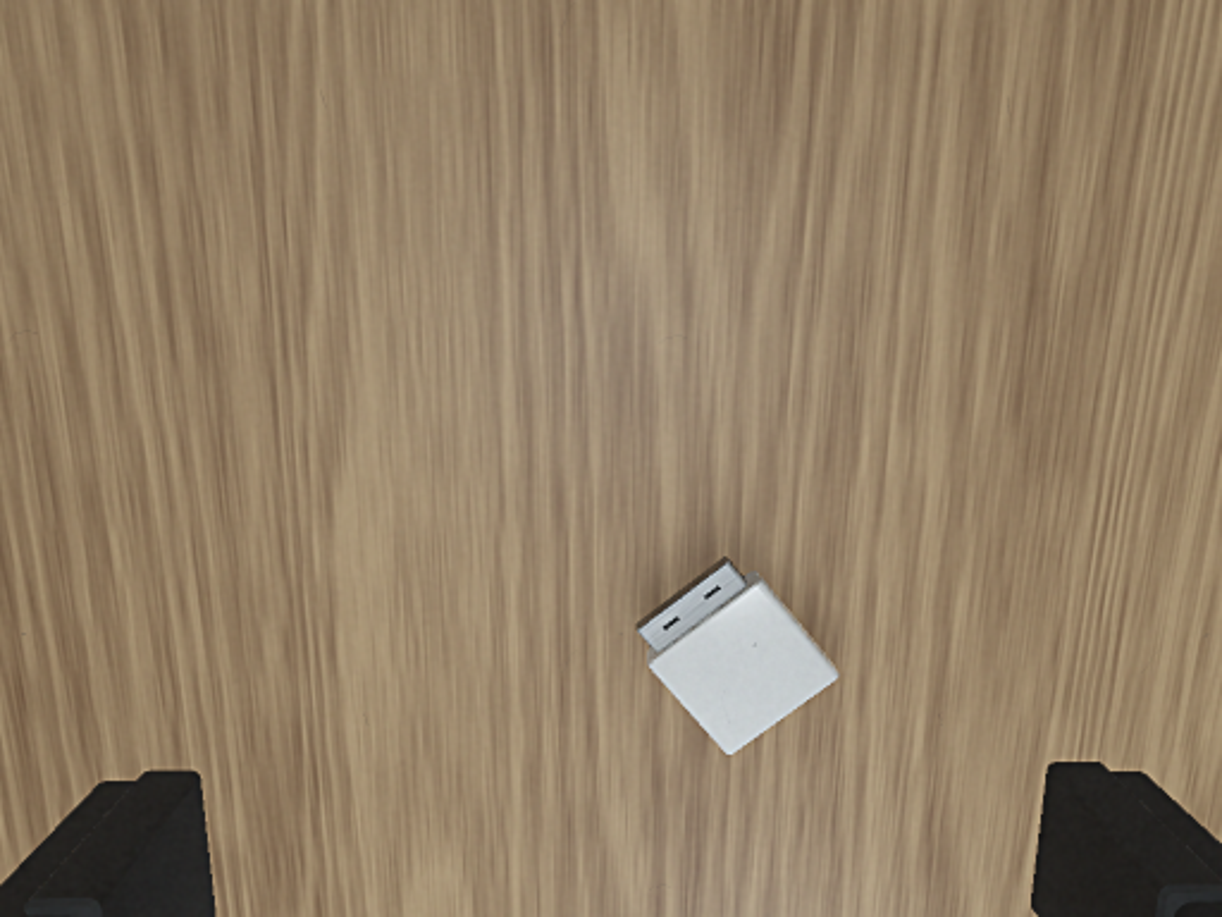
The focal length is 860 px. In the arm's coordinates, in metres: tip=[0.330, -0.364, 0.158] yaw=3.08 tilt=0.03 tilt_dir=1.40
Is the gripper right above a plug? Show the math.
Plug: at (733, 655)
Going straight down, the gripper lands at: (611, 527)
Offset right in the picture ≈ 0.032 m
Offset up in the picture ≈ -0.032 m
Picture right, in the arm's axes = (cos(yaw), sin(yaw)) = (cos(3.08), sin(3.08)) = (-0.998, 0.062)
Picture up, in the arm's axes = (-sin(yaw), cos(yaw)) = (-0.062, -0.998)
Move = offset right × picture right + offset up × picture up = 0.032 × (-0.998, 0.062) + (-0.032) × (-0.062, -0.998) = (-0.030, 0.034) m
Goal = tip + move = (0.330, -0.364) + (-0.030, 0.034) = (0.300, -0.330) m
Distance to move = √((-0.030)² + 0.034²) = 0.045 m
Lined up (within 0.02 m)? 0.045 ≥ 0.02, so no
